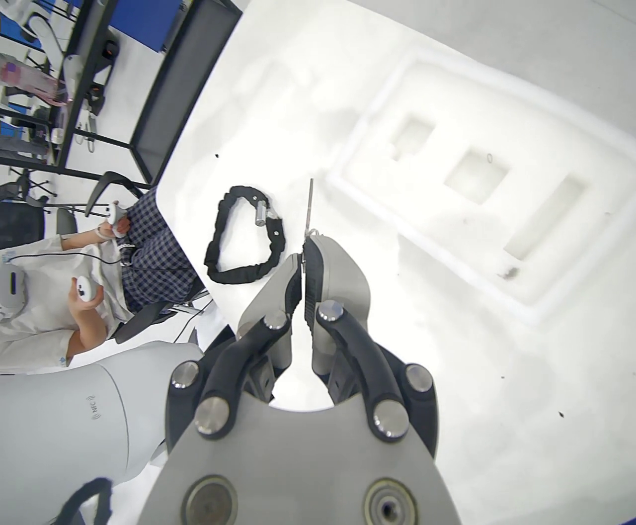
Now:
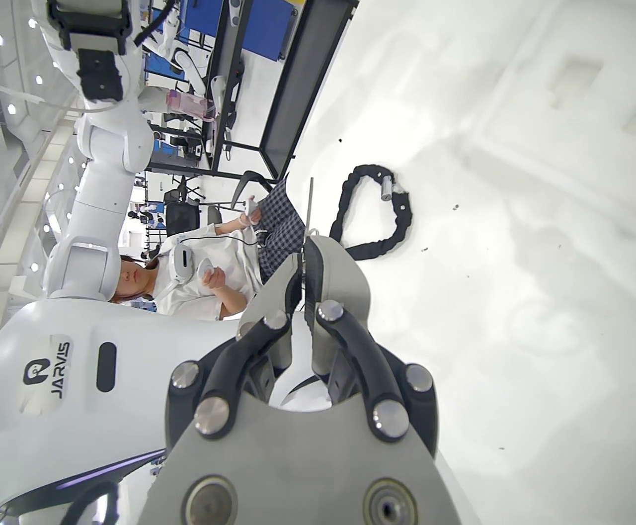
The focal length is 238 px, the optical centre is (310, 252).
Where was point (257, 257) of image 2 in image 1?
[120, 278]
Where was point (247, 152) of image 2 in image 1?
[113, 148]
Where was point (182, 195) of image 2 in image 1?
[23, 191]
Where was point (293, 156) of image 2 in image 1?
[169, 160]
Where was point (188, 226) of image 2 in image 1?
[29, 233]
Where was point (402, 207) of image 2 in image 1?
[276, 232]
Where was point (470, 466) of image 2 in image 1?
hidden
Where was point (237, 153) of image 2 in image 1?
[101, 146]
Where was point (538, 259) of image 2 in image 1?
[384, 285]
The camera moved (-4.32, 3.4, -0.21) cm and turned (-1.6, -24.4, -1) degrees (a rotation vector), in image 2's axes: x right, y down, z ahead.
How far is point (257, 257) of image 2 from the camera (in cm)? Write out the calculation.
Same point in image 1: (120, 278)
Lens distortion: small
Without the rotation = (120, 278) rotated by (1.6, 24.4, 1) degrees = (250, 265)
Shift in y = 265 - 257 = 8 px, too small to triangulate
Depth: about 96.7 cm
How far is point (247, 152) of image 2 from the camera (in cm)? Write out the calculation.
Same point in image 1: (113, 148)
Lens distortion: too large to triangulate
Depth: about 288.3 cm
